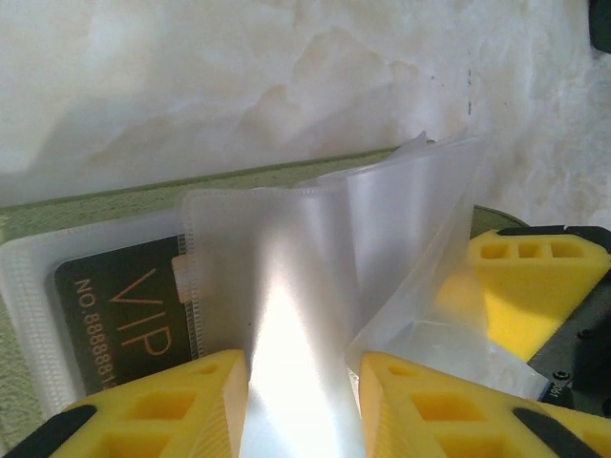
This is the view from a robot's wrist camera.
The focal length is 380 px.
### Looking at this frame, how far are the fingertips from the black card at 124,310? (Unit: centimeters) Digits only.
4.4

